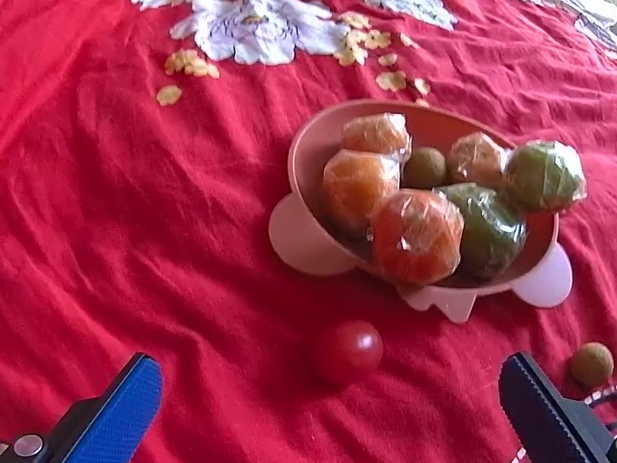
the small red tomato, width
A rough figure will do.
3 cm
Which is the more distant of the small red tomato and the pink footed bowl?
The pink footed bowl
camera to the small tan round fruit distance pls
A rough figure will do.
18 cm
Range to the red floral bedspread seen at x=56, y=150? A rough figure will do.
21 cm
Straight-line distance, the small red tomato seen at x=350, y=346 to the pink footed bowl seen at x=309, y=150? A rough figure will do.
11 cm
